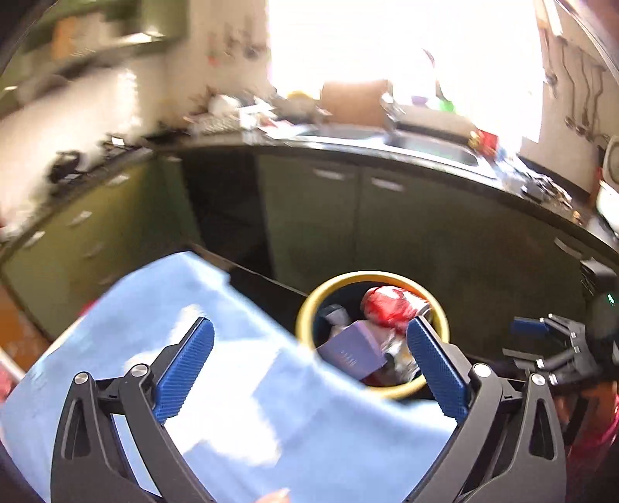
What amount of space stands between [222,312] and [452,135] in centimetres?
112.1

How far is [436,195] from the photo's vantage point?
56.1 centimetres

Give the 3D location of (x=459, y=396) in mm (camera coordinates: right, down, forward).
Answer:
(51, 47, 57)

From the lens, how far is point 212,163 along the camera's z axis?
96.2 cm

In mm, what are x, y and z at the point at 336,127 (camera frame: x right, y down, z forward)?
(140, -599, 995)

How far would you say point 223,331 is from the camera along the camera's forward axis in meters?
0.281

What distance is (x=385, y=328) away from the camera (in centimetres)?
35.8

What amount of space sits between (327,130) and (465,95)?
26.66 inches

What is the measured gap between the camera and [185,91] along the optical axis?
133.3 cm

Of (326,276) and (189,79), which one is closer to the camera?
(326,276)

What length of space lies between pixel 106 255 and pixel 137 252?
0.229 meters

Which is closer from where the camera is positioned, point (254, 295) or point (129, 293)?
point (129, 293)

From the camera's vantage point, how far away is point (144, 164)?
113.0 cm

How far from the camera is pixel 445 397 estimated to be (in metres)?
0.065

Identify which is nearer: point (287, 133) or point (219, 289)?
point (219, 289)

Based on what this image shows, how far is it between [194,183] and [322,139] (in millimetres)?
753

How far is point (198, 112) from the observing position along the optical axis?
136.4 cm
